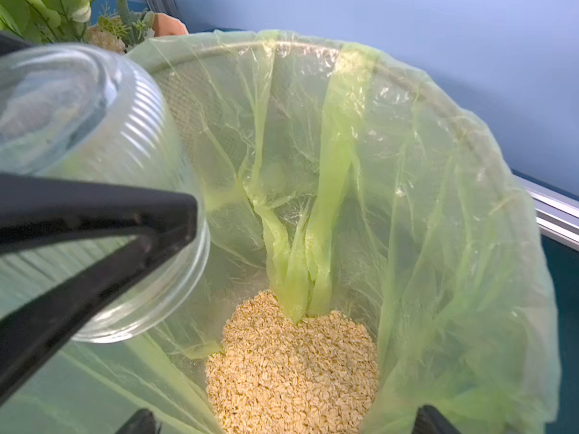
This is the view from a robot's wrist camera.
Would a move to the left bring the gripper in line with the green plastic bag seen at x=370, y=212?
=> Nope.
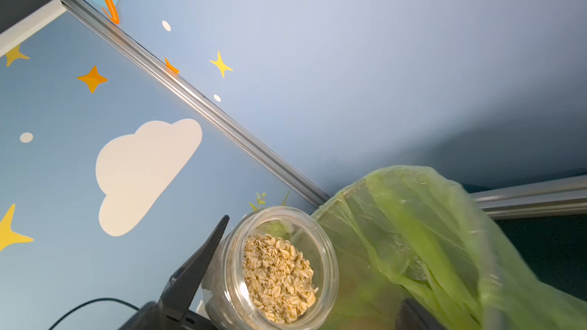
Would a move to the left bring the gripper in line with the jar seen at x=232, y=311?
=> Yep.
